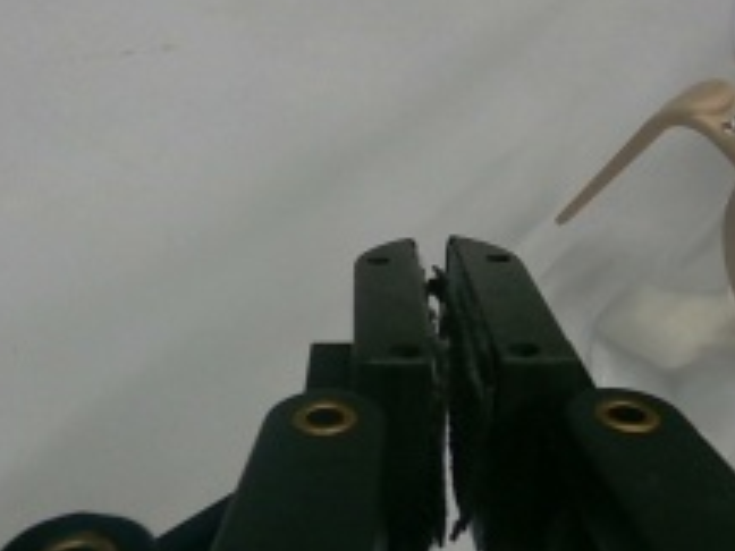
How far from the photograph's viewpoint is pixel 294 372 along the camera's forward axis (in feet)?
0.722

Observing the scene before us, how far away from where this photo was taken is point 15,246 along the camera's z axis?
0.222 m

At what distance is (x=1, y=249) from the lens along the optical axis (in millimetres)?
220

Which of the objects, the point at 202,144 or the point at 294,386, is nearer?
the point at 294,386

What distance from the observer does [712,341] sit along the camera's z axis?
0.258 meters

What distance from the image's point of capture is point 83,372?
0.679ft

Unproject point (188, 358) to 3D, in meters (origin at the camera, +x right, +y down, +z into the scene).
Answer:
(-0.052, 0.024, 0.215)

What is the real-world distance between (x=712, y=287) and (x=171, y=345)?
0.633ft

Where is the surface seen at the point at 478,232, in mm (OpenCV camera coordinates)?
(39, -15, 259)

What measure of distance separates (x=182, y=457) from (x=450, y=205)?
0.125 metres

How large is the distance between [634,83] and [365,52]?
11.6 cm

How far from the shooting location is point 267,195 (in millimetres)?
248

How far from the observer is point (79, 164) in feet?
0.786

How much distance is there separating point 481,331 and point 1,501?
152 mm

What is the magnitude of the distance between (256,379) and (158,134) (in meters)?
0.093

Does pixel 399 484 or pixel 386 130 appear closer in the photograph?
pixel 399 484

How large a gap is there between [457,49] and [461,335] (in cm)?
22.5

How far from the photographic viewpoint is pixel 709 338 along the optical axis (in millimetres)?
259

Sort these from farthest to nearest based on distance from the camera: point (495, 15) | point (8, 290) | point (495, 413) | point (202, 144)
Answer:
1. point (495, 15)
2. point (202, 144)
3. point (8, 290)
4. point (495, 413)

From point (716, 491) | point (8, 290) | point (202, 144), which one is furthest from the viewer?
point (202, 144)

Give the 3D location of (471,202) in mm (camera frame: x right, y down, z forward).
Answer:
(37, -26, 265)

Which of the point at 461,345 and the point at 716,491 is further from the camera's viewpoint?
the point at 461,345

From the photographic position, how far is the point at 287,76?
0.903 feet
